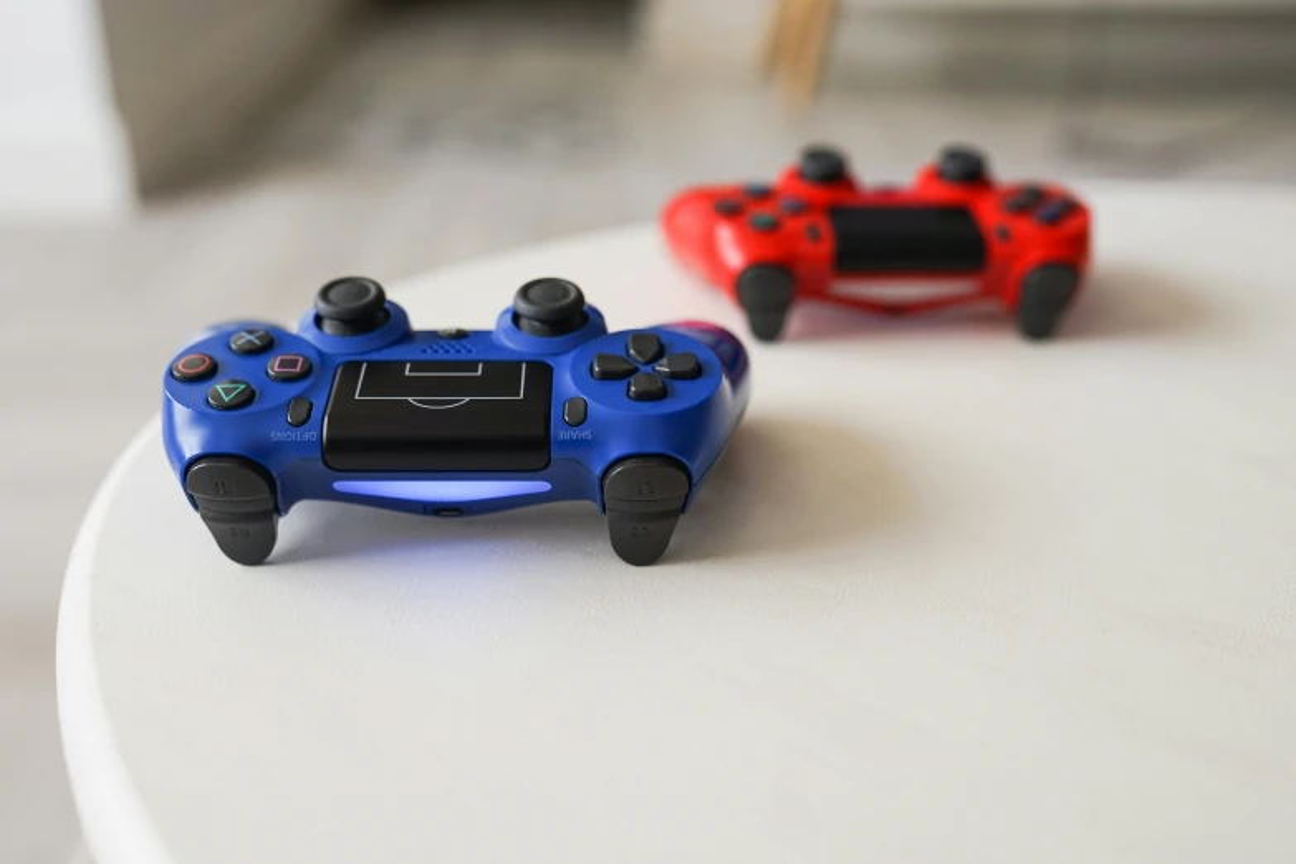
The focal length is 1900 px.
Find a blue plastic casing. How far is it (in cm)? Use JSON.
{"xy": [460, 490], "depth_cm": 54.0}
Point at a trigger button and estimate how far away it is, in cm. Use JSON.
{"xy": [230, 485], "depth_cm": 52.5}
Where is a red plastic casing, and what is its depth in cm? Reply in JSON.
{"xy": [818, 257], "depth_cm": 67.0}
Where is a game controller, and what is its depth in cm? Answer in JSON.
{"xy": [451, 417], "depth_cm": 52.9}
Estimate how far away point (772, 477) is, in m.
0.59
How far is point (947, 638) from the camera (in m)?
0.52
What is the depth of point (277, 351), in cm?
55.3
